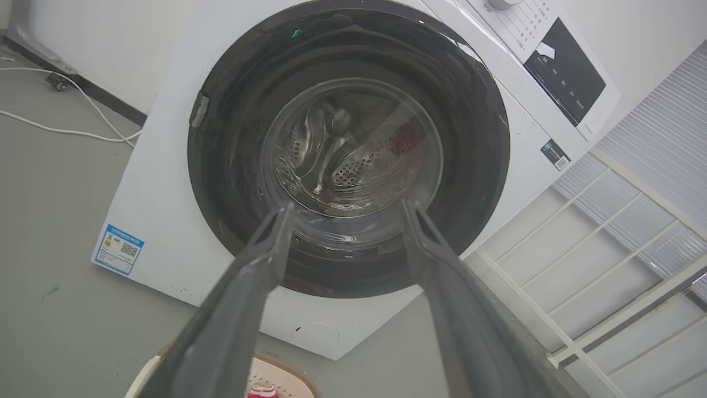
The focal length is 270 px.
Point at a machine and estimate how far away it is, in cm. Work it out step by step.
Position in the image: (342, 106)
Opposite edges: (168, 70), (517, 212)
Apparent span = √((517 - 168)² + (212 - 70)²) = 377 px
Actual span ≈ 63.3 cm
Distance = focal length × actual span / apparent span = 270 × 63.3 / 377 = 45.3 cm
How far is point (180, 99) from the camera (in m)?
0.386
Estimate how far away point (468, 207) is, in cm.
46.5
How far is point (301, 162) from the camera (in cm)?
50.5
